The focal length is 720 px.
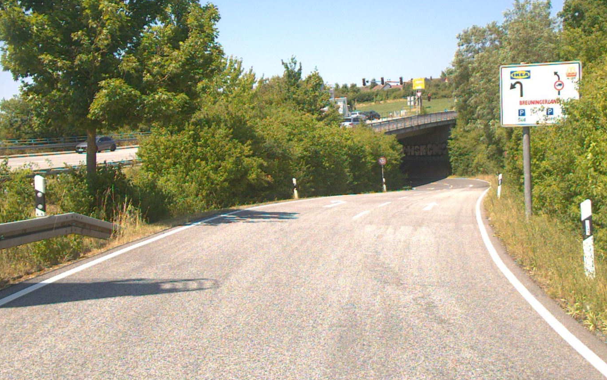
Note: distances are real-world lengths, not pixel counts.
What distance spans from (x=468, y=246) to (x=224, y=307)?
6.68 m

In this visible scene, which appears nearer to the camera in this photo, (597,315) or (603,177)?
(597,315)

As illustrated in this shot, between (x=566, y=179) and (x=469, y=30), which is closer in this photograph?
(x=566, y=179)

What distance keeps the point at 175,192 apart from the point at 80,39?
693 centimetres

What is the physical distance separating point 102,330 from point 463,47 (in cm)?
5081

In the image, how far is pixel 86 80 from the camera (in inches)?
614

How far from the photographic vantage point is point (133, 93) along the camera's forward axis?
49.1 feet

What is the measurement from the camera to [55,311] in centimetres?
699

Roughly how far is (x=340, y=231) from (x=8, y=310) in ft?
28.0

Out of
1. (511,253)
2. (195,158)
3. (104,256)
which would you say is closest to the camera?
(104,256)

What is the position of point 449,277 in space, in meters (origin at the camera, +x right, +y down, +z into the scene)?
(1.89, 1.07, 9.32)

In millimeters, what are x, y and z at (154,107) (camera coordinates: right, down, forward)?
(-3133, -1652, 15127)

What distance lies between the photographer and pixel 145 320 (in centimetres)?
670

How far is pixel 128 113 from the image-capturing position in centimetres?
1603

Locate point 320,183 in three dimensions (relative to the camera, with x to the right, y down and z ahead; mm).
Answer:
(858, -296, 37334)

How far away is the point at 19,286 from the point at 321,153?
3014 cm

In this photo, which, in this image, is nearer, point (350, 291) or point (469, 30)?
point (350, 291)

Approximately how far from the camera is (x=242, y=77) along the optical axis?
3770 centimetres

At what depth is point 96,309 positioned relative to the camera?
276 inches

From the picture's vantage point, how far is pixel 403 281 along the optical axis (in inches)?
355

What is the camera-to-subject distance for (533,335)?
6.41 meters

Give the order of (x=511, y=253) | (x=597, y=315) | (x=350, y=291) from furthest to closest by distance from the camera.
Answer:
(x=511, y=253)
(x=350, y=291)
(x=597, y=315)

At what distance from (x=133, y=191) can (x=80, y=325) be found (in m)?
10.9
